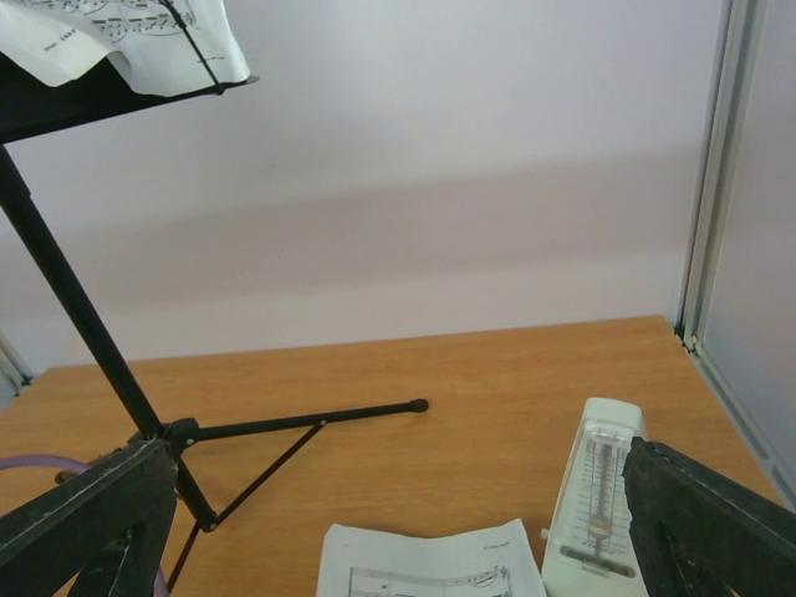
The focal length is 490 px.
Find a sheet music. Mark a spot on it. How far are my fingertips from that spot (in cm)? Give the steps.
Where the fingertips would meet: at (397, 468), depth ≈ 9.5 cm
Sheet music: at (488, 562), depth ≈ 46.1 cm
Ahead = object depth - fingertip depth = 46.1 - 9.5 = 36.6 cm
Right of the fingertips ≈ 8.8 cm
Down from the fingertips ≈ 22.1 cm
Distance = √(ahead² + right² + down²) = √(36.6² + 8.8² + 22.1²) = 43.7 cm
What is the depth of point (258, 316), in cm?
81.6
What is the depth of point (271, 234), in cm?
73.4
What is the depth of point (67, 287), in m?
0.369
